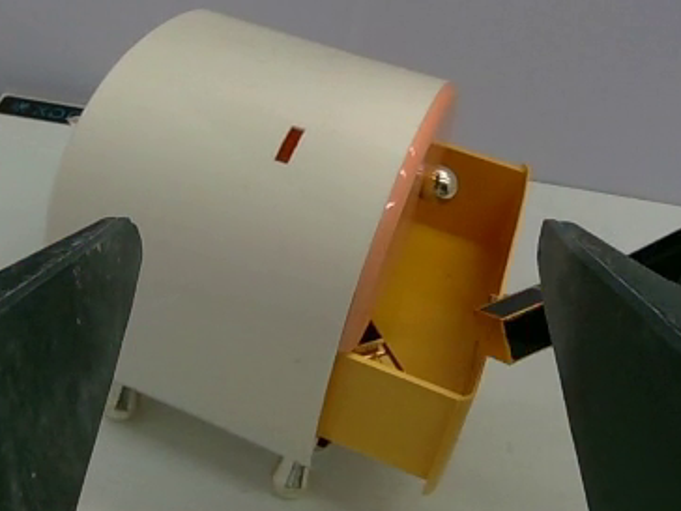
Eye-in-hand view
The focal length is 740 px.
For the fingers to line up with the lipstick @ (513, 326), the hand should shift 3 in right.
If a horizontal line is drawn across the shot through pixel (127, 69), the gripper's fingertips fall below it.
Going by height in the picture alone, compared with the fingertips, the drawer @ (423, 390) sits lower.
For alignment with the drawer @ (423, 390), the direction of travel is right.
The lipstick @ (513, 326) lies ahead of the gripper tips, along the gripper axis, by 3 in.
